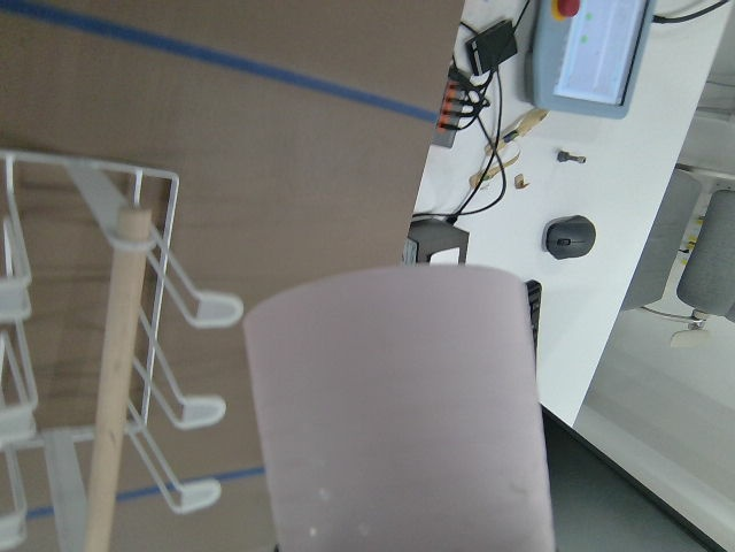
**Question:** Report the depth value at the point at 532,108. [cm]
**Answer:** 68.3 cm

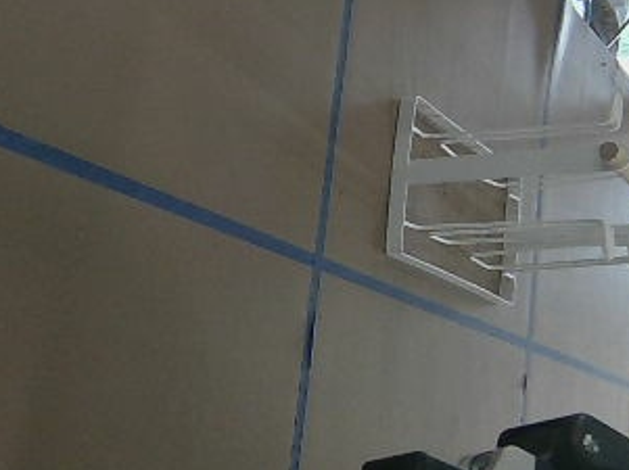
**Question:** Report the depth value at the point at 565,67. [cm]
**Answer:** 112.2 cm

